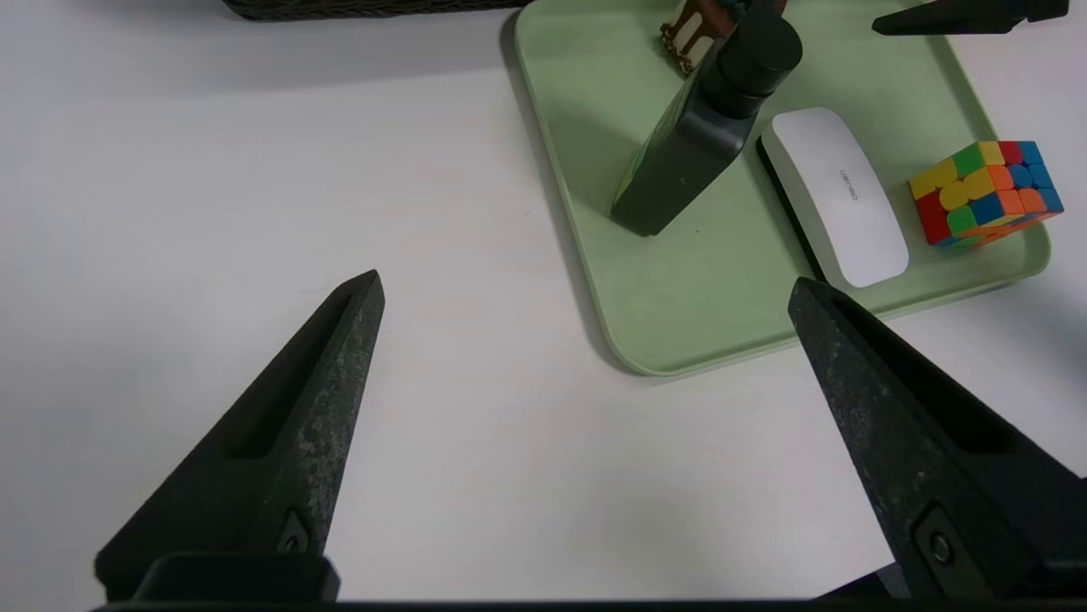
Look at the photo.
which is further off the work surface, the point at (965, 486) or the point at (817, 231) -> the point at (965, 486)
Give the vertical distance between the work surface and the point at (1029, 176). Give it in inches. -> 2.2 inches
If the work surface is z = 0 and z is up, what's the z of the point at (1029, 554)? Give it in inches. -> 9.6 inches
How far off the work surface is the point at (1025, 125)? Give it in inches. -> 0.0 inches
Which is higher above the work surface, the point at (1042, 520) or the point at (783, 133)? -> the point at (1042, 520)
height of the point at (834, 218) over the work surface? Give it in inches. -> 1.3 inches
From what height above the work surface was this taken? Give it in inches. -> 11.8 inches
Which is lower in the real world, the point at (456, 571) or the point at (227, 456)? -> the point at (456, 571)
